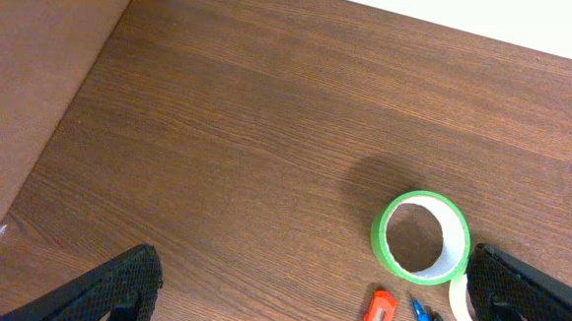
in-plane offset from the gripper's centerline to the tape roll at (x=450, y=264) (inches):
5.3 right, then 6.9 down
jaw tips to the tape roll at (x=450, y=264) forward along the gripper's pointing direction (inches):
6.4
